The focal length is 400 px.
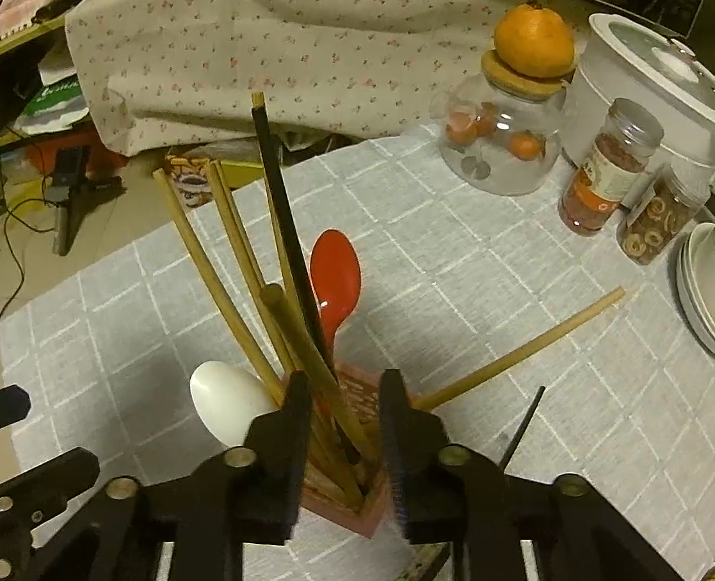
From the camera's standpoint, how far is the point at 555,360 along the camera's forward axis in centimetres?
30.6

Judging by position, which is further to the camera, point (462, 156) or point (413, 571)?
point (462, 156)

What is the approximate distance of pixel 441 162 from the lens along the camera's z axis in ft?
1.360

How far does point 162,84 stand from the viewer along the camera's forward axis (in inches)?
20.34

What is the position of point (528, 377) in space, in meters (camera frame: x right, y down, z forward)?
(0.141, 0.072, 0.299)

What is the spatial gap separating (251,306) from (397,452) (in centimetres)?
25.6

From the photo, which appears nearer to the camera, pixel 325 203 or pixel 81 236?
pixel 325 203

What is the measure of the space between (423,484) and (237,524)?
0.038 metres

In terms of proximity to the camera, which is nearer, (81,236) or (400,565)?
(400,565)

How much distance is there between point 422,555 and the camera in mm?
230

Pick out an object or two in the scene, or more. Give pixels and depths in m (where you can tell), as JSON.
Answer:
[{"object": "rice cooker", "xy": [659, 95], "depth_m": 0.259}, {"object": "loose black chopstick", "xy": [522, 427], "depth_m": 0.278}, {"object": "white spoon", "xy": [227, 402], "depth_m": 0.160}, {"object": "red spoon", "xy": [336, 274], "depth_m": 0.172}, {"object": "glass jar", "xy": [499, 146]}, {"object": "wooden chopstick", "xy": [307, 350]}]

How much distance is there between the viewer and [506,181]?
1.253 feet

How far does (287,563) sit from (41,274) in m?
0.749

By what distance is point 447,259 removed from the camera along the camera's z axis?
35.1 cm

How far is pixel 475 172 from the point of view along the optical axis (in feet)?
1.266

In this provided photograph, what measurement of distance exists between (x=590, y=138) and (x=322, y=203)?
30.9cm

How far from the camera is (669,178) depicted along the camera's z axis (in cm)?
28.4

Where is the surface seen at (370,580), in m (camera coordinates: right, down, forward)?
(0.011, 0.204, 0.223)
